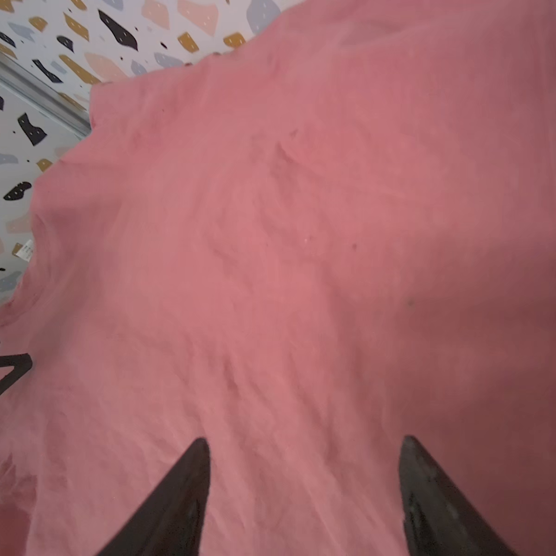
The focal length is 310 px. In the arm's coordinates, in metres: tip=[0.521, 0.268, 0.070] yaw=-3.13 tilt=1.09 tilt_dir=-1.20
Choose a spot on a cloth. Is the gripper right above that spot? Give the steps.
Cloth: pixel (359, 226)
Where the gripper would land: (362, 455)
Offset right in the picture ≈ 0.012 m
Offset up in the picture ≈ 0.100 m
Picture right, in the arm's axes = (cos(yaw), sin(yaw)) = (cos(-3.13), sin(-3.13)) = (-1.000, -0.012)
Picture up, in the arm's axes = (-sin(yaw), cos(yaw)) = (0.012, -1.000)
Move = offset right × picture right + offset up × picture up = 0.012 × (-1.000, -0.012) + 0.100 × (0.012, -1.000) = (-0.011, -0.100) m
New position = tip + move = (0.521, 0.268) + (-0.011, -0.100) = (0.510, 0.168) m
Length of the move = √((-0.011)² + (-0.100)²) = 0.101 m
Lined up (within 0.02 m)? 0.101 ≥ 0.02, so no
